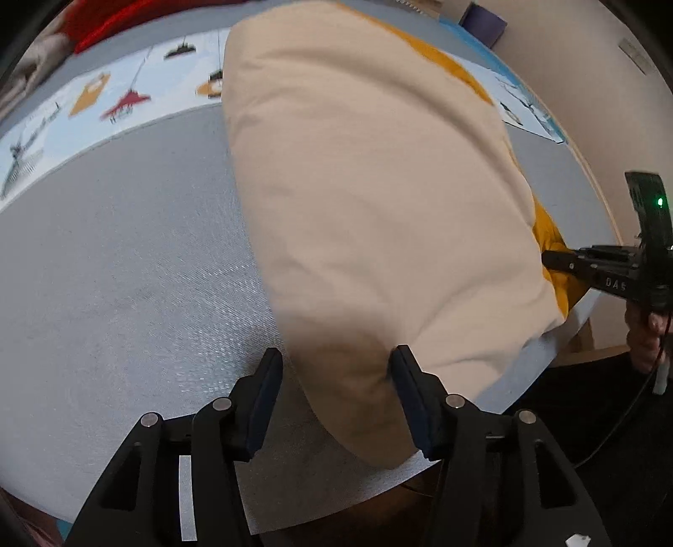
I want to know how far the grey table at (125, 261) is from the camera. (Unit: cm) A rough figure will do. Just the number.
14

Between the point at (472, 233) and the grey table at (125, 261), how far is it, in cm? A rough figure will do. Just the number.
23

Give the depth of the point at (338, 424) relative to the camera. (Unit: cm) A rough figure will do. Just the number.
12

is the point at (472, 233) behind the point at (295, 310) depth-wise
(yes/no)
yes

Checking: how far is the point at (447, 108) from my camera right now, in cm? A rough figure will do. Just the number.
15

camera to the point at (391, 205) distance pls
(Unit: cm) A rough figure will do. Just the number.
13

